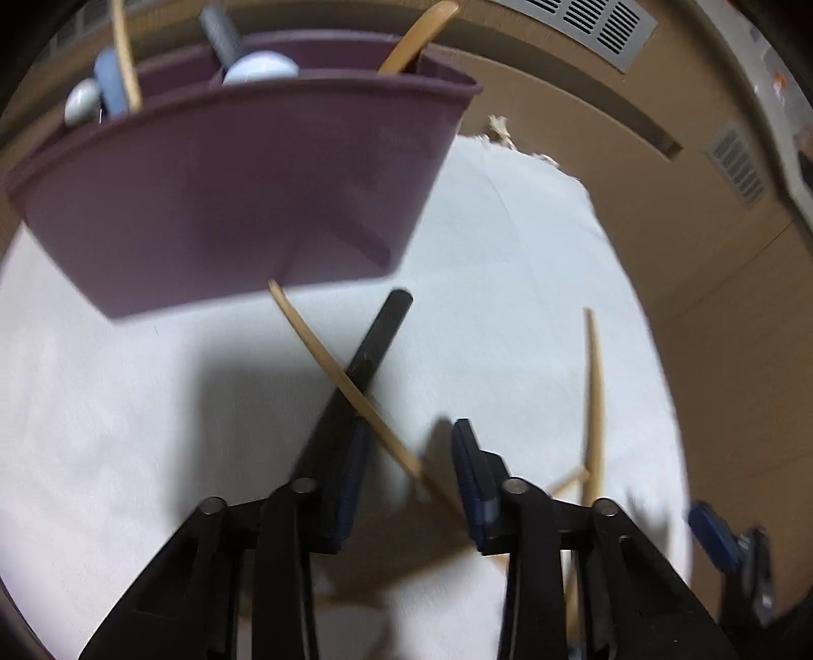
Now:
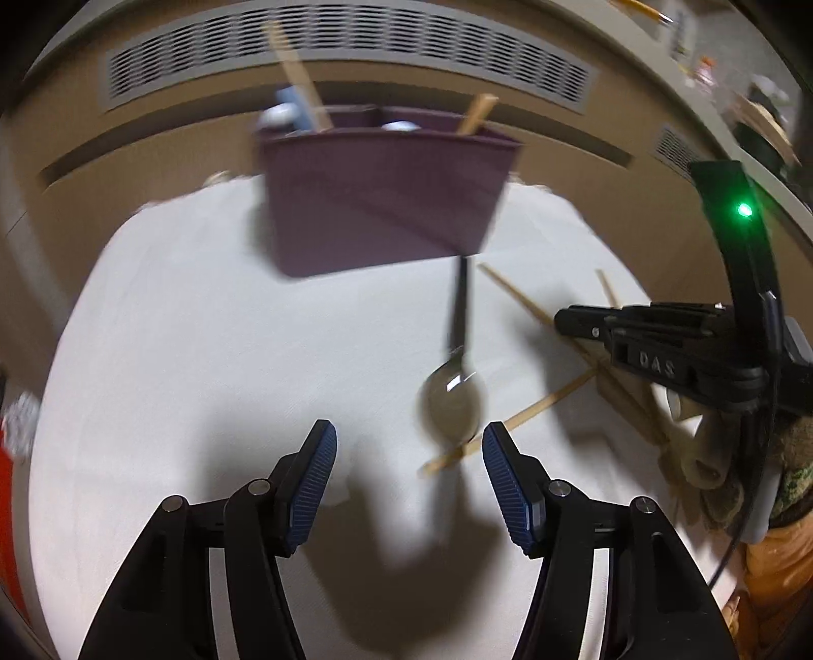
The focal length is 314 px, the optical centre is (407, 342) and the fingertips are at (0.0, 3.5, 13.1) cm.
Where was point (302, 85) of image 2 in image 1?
[123, 46]
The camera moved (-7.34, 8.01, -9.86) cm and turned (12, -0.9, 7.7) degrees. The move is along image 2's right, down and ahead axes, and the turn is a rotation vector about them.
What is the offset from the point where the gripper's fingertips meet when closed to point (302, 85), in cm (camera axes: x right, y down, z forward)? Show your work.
In image 1: (123, 46)
Lens distortion: too large to triangulate
Depth ≈ 16.3 cm
Right of the camera ≈ -7.8 cm
Down from the camera ≈ -19.0 cm
From the fingertips = (right, down, depth) - fingertips = (-7.8, -19.0, 16.3) - (0.0, 3.5, 13.1) = (-7.8, -22.5, 3.2) cm
Between the fingers? no
